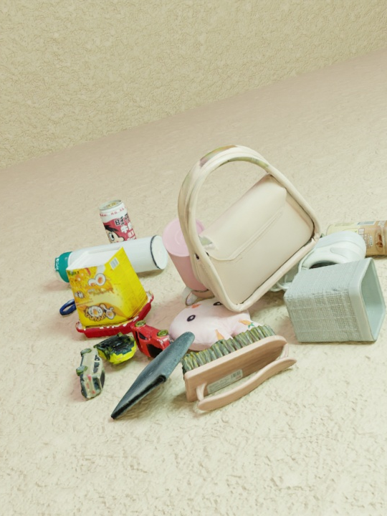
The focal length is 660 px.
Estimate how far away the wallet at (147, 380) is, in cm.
85.8
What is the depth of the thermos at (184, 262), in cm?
103.6
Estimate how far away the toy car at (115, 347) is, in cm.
99.4
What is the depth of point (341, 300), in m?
0.857
